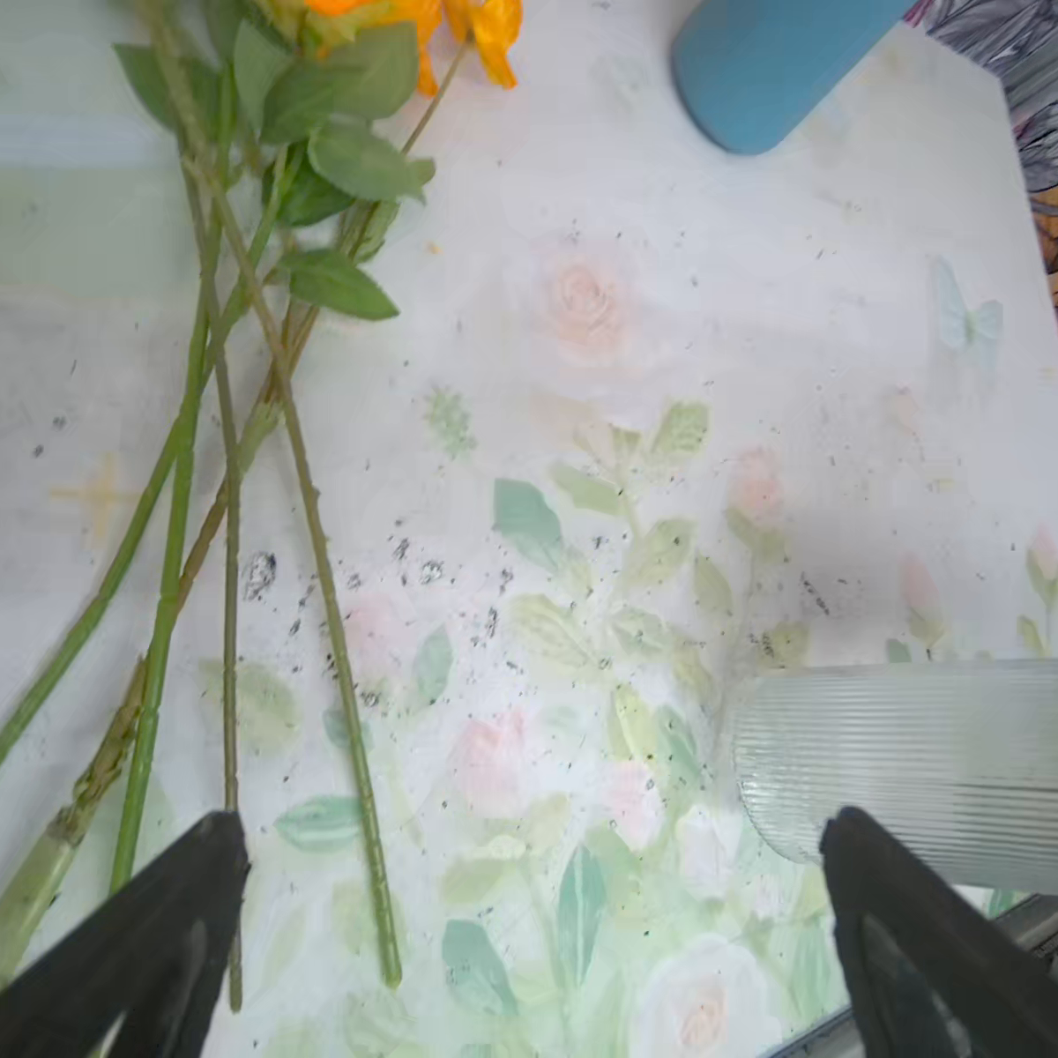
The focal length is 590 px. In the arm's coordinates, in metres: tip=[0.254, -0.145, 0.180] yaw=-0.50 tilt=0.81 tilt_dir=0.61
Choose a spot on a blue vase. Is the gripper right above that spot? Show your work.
Blue vase: at (766, 64)
Where the gripper would land: (355, 741)
Error right in the image: about 0.206 m
Error up in the image: about 0.353 m
Image right, in the arm's axes = (cos(yaw), sin(yaw)) = (cos(-0.50), sin(-0.50)) = (0.878, -0.479)
Image up, in the arm's axes = (-sin(yaw), cos(yaw)) = (0.479, 0.878)
Move = error right * image right + error up * image up = 0.206 * (0.878, -0.479) + 0.353 * (0.479, 0.878) = (0.350, 0.211) m
New position = tip + move = (0.254, -0.145) + (0.350, 0.211) = (0.604, 0.066) m
Distance to move = sqrt(0.350^2 + 0.211^2) = 0.409 m
Lined up (within 0.02 m)? 0.409 >= 0.02, so no
